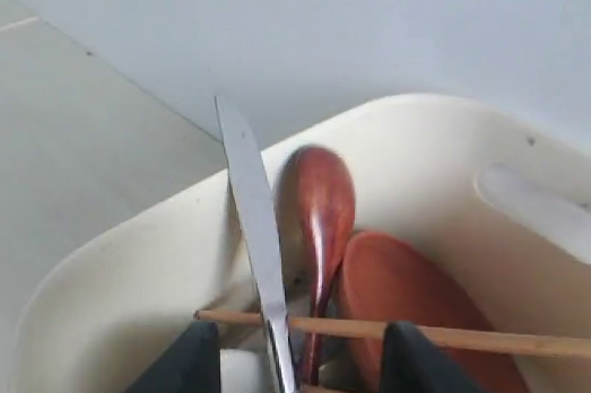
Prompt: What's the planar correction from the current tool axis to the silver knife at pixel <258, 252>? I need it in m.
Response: 0.017 meters left; 0.027 meters down

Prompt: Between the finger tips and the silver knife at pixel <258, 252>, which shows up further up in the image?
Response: the silver knife at pixel <258, 252>

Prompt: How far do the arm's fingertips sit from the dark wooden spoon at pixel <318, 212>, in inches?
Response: approx. 5.5 inches

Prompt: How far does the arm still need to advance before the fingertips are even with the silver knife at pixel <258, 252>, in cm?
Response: approx. 11.4 centimeters

